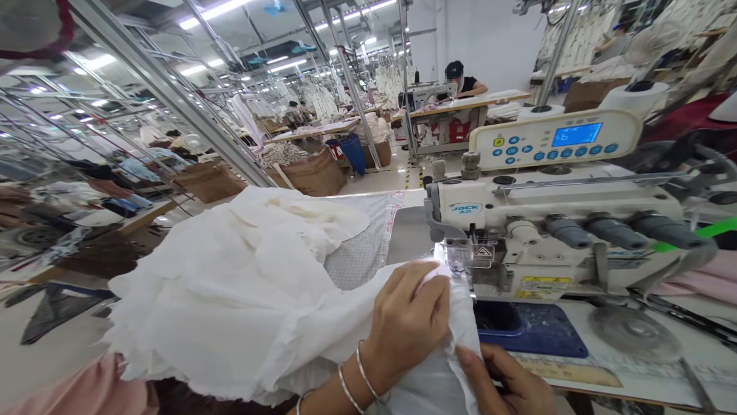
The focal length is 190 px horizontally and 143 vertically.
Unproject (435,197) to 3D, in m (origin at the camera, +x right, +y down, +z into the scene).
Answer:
(0.071, -0.014, 0.194)

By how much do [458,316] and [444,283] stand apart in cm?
5.4

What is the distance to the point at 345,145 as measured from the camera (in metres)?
1.99

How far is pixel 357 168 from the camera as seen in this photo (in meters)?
2.23

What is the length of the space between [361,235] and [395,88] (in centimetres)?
432.8

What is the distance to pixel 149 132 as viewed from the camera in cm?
436.0

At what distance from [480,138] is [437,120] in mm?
2110

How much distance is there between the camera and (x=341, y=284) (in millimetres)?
369

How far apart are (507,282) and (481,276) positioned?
0.03m

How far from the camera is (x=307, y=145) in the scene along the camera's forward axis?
79.97 inches

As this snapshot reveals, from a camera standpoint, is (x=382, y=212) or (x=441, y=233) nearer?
(x=441, y=233)

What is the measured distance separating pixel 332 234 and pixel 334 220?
8.6 cm

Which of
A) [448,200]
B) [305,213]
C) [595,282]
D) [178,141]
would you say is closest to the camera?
[448,200]

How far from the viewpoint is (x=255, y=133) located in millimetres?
3270

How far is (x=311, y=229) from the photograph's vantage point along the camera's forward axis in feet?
1.44

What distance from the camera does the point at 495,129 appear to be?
19.9 centimetres

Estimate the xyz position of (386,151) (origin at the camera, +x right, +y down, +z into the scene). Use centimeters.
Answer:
(25.3, -101.8, 259.0)

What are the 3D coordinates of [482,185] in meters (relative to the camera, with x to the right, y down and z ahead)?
(0.111, -0.028, 0.175)

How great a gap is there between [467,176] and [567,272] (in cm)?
18.7

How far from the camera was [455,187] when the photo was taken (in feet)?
0.60

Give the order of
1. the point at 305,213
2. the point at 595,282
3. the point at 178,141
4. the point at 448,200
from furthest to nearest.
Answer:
the point at 178,141
the point at 305,213
the point at 595,282
the point at 448,200

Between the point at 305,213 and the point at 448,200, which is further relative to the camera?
the point at 305,213

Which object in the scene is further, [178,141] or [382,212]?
[178,141]
